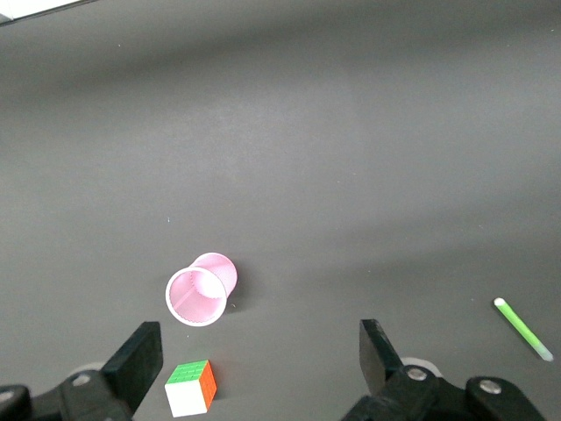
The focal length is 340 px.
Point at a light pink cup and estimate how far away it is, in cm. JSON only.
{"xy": [197, 291], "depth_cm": 58.9}
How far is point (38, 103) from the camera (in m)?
0.573
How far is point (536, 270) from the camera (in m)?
0.543
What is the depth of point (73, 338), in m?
0.631
